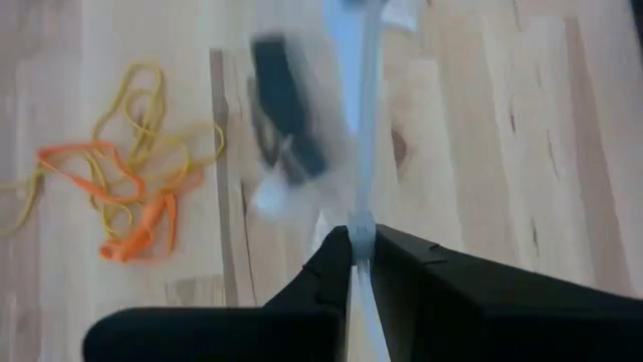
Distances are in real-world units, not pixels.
The distance separating pixel (564, 325) and pixel (454, 124) is roughly 24cm.
In camera coordinates, pixel (515, 191) has a depth of 25cm.
The estimated depth of pixel (446, 266) from the camera is 6cm.
The camera is separated from pixel (450, 46) by 26cm.
Ranking pixel (564, 325) and pixel (336, 150) by depth, the farther comes out as pixel (336, 150).
Measured in 3D, the distance from pixel (336, 150) to pixel (450, 46) is 13cm.
Along the camera's viewing axis, pixel (252, 280) is 23cm out.
The image puts pixel (454, 124) at a depth of 25cm.
